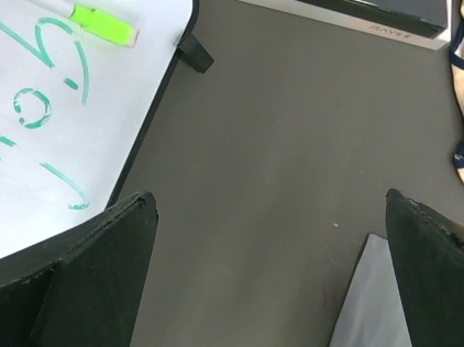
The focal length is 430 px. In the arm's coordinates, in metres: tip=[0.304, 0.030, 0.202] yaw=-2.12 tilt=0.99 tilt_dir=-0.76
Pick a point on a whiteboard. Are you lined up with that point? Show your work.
Whiteboard: at (30, 107)
Spot straight below the gripper: (198, 190)
Error right in the picture ~ -0.102 m
Error up in the picture ~ 0.048 m
Picture right, in the arm's axes = (cos(yaw), sin(yaw)) = (cos(-2.12), sin(-2.12)) = (-0.522, -0.853)
Picture up, in the arm's axes = (-sin(yaw), cos(yaw)) = (0.853, -0.522)
Move = error right * picture right + error up * picture up = -0.102 * (-0.522, -0.853) + 0.048 * (0.853, -0.522) = (0.094, 0.062) m
Target = tip + move = (0.304, 0.030) + (0.094, 0.062) = (0.398, 0.092) m
Length of the move = sqrt(0.094**2 + 0.062**2) = 0.113 m
Lined up (within 0.02 m)? 0.113 >= 0.02, so no
